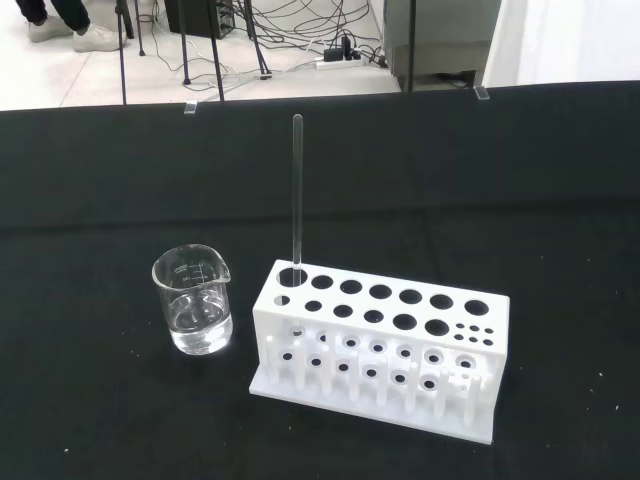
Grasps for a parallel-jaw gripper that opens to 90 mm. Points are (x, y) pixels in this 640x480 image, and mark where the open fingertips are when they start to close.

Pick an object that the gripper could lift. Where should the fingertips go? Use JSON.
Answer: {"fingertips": [[147, 297], [237, 275]]}

